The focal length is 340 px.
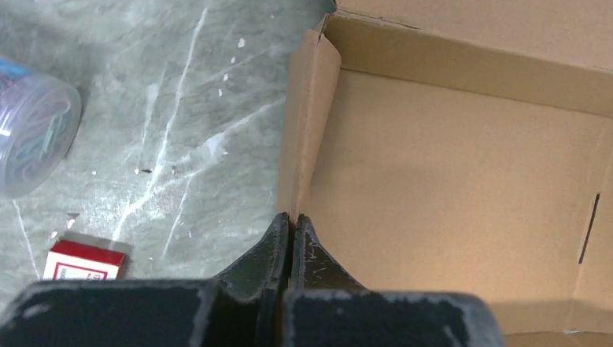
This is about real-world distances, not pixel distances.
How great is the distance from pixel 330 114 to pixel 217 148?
7.0cm

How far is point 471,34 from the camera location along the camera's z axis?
149mm

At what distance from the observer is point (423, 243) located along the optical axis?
0.766ft

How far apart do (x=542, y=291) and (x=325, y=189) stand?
0.210 meters

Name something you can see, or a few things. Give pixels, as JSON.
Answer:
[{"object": "clear tub", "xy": [24, 132]}]

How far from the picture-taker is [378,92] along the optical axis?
0.668 ft

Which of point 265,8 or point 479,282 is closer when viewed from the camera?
point 265,8

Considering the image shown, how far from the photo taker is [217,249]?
223mm

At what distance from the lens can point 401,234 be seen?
22.7 cm

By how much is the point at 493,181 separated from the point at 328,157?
125 mm

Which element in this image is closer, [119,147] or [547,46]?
[547,46]

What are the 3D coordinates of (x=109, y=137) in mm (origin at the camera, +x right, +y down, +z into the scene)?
(-111, -20, 191)

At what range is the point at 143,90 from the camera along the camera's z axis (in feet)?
0.617

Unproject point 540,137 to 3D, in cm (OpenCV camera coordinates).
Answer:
(16.8, -2.6, 24.0)

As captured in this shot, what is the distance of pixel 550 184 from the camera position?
0.823 feet

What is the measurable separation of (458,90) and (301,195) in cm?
13.9

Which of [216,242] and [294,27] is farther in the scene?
[216,242]

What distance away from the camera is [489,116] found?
226 mm
